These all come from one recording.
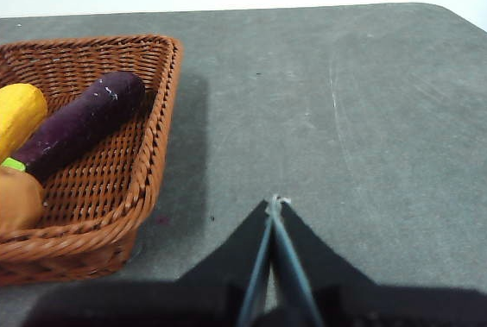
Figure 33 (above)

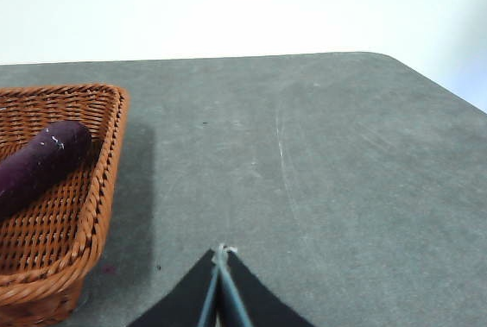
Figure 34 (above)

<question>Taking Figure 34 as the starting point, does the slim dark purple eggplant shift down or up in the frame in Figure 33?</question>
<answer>Up</answer>
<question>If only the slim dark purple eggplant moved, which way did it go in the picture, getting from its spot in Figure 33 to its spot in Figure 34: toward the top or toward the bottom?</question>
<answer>Toward the bottom</answer>
